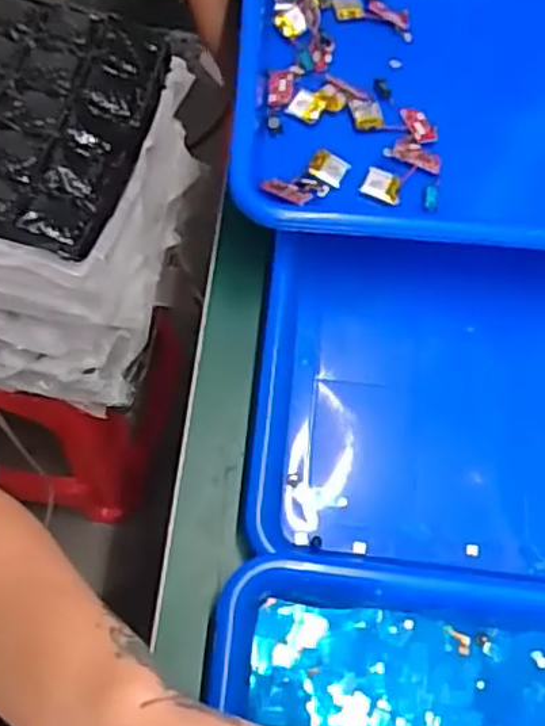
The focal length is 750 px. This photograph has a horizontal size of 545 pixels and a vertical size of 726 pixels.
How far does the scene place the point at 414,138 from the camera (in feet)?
1.583

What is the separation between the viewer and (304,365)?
1.495ft

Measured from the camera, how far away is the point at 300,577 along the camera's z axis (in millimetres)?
383

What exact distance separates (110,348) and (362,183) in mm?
342

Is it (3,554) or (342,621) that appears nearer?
(3,554)

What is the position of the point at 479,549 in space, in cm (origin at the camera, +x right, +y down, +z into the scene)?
(11.3, 10.3, 41.8)

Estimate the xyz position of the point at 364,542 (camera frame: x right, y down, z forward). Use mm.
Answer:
(50, 100, 413)

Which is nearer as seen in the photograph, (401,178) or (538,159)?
(401,178)

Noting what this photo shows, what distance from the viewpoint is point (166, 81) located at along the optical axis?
70.0cm

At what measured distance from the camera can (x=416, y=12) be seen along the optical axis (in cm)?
57.0

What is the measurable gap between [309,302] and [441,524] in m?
0.149

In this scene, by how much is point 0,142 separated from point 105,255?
4.86 inches

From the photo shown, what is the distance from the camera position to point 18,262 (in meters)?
0.583

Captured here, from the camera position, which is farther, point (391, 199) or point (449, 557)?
point (391, 199)

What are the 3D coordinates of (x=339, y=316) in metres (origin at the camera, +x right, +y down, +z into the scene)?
(0.039, -0.027, 0.463)

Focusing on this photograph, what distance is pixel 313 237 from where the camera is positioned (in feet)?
1.433

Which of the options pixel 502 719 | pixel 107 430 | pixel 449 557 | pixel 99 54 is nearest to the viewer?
pixel 502 719

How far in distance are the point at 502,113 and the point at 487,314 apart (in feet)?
0.751

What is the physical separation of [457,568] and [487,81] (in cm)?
38.2

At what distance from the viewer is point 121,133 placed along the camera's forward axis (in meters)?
0.641

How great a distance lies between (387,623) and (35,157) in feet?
1.454

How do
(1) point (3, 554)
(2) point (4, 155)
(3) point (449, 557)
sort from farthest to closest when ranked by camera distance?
1. (2) point (4, 155)
2. (3) point (449, 557)
3. (1) point (3, 554)

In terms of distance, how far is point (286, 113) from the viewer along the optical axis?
0.491m
